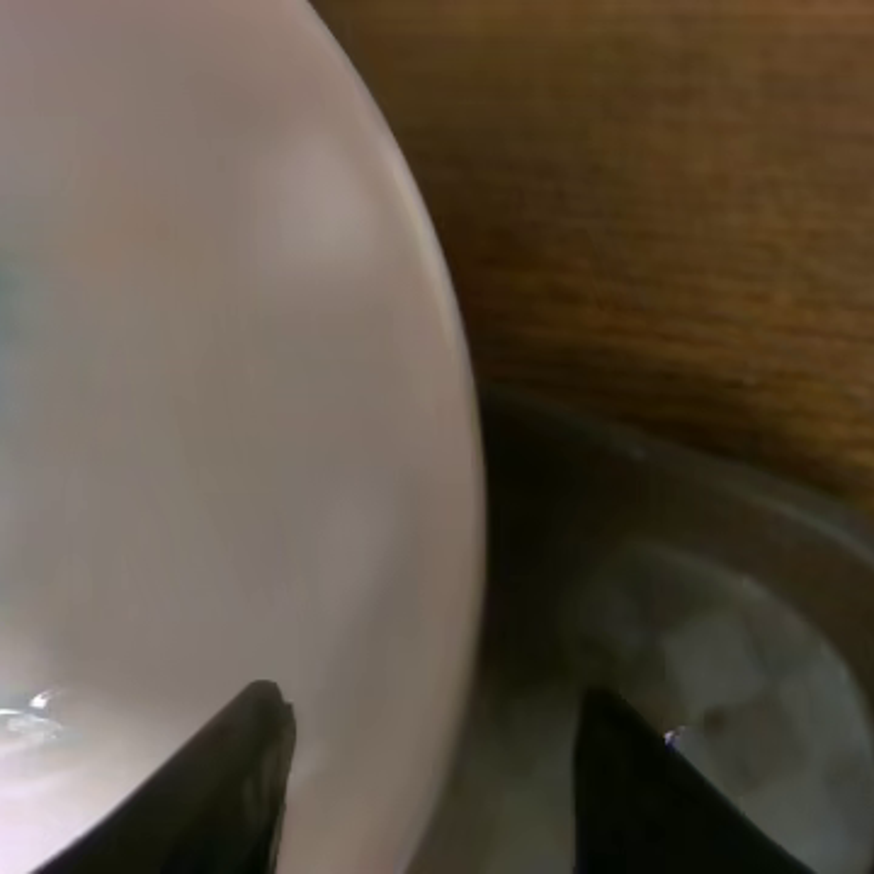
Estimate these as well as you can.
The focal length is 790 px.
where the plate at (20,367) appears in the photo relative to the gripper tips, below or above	above
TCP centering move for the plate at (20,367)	78 millimetres left, 20 millimetres up
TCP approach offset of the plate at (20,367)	70 millimetres
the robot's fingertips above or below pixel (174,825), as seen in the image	above
